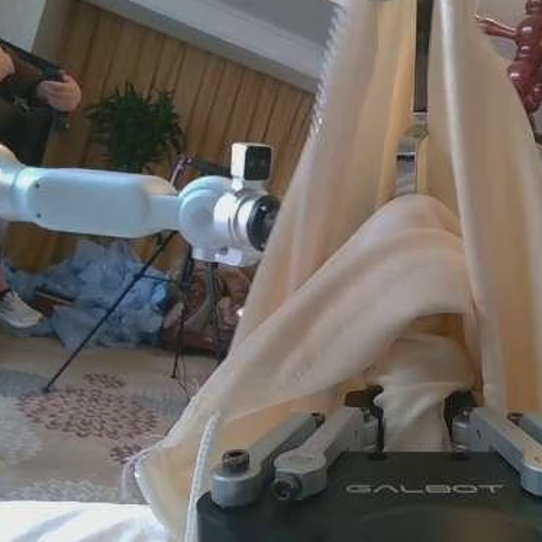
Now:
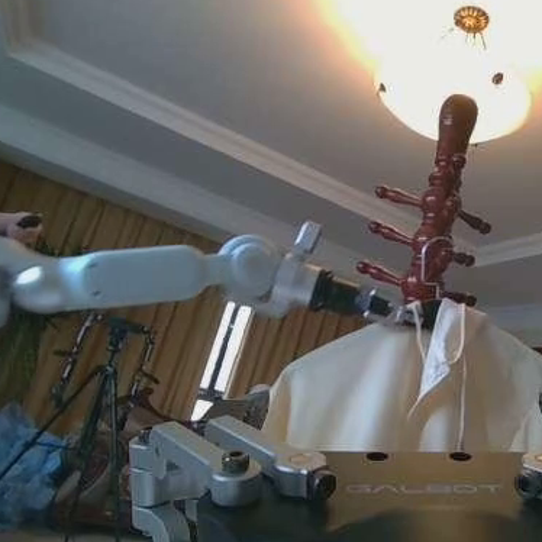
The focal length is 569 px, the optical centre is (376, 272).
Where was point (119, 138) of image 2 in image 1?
out of view
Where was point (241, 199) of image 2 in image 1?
[320, 39]
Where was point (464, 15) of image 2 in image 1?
out of view
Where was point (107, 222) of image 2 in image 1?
[189, 65]
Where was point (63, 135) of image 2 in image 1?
out of view
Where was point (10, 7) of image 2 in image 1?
out of view
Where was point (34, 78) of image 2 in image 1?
out of view
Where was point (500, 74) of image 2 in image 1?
out of view
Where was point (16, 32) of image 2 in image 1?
out of view
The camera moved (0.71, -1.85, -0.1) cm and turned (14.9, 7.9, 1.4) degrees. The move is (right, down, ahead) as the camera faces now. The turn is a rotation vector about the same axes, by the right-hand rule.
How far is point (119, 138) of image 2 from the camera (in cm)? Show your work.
In image 1: out of view, so can't triangulate
Depth by eye: about 387.7 cm
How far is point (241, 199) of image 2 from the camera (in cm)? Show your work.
In image 1: (320, 39)
Lens distortion: small
Corrected for the turn = (320, 39) rotated by (-14.9, -7.9, -1.4) degrees = (242, 198)
Shift in x = 242 - 241 = 1 px, too small to triangulate
Depth by eye: about 443.2 cm
